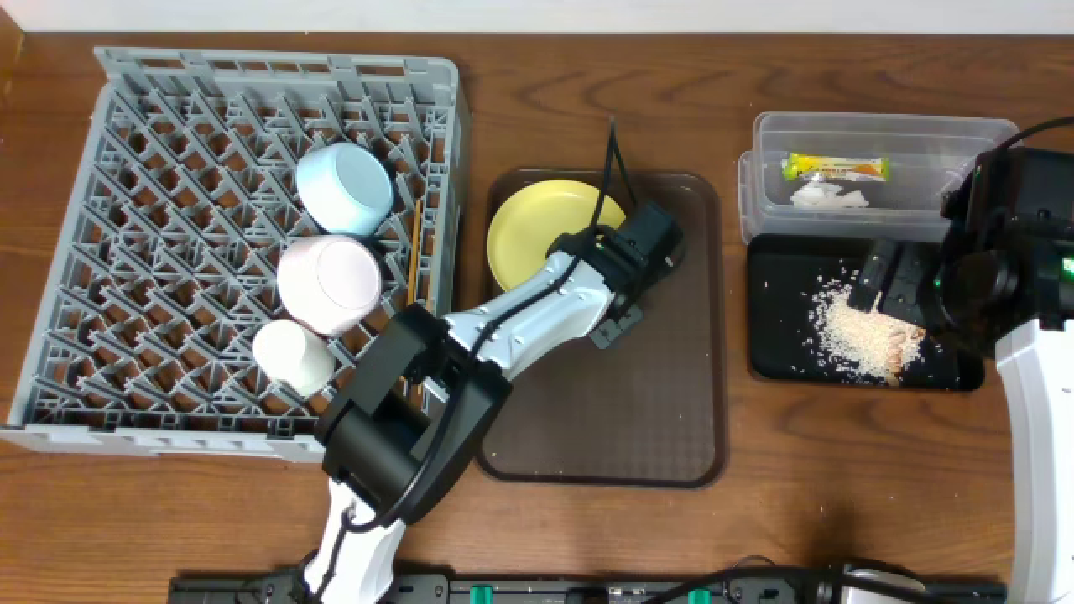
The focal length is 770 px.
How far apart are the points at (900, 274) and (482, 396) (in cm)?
38.5
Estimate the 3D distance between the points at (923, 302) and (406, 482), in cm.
43.8
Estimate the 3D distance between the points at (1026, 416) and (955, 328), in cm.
15.7
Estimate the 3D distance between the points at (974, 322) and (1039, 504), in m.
0.165
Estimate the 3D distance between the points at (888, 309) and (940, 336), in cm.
4.9
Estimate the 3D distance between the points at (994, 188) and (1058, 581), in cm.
27.3
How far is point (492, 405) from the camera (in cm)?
47.7
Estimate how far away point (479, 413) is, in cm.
47.8
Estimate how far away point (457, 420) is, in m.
0.483
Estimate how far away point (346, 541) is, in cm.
58.2
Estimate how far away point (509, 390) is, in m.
0.488
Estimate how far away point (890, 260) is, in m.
0.663
